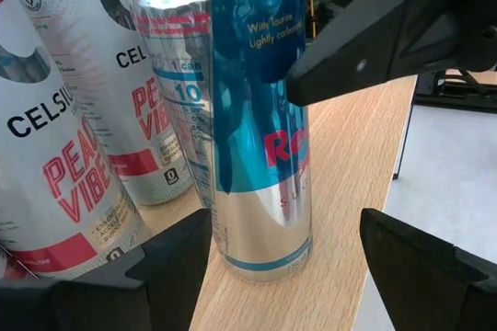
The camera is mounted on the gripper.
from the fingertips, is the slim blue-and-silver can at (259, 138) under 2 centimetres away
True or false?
false

